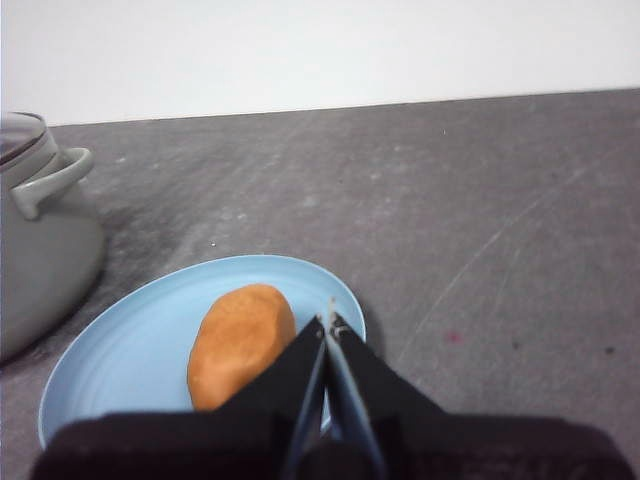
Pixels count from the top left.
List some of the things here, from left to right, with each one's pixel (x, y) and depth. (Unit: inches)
1. gray pot: [53, 237]; 13.1 in
2. light blue plate: [133, 357]; 12.4 in
3. orange potato: [245, 330]; 9.7 in

